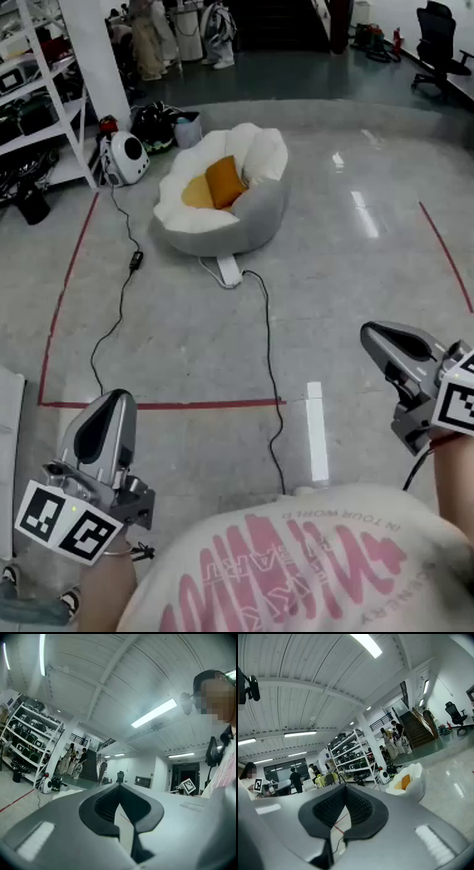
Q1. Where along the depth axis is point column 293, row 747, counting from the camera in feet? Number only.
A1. 11

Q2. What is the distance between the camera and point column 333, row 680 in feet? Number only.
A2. 4

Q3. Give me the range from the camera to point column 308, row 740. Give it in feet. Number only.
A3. 12

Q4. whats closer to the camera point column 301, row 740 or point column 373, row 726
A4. point column 301, row 740

